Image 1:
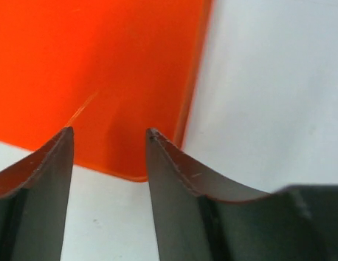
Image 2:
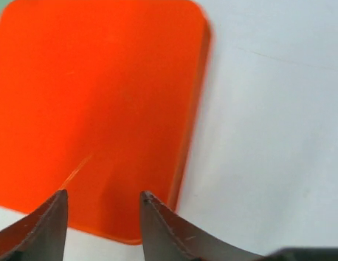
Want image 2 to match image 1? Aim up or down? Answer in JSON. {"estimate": "down"}
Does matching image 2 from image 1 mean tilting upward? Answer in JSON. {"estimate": "yes"}
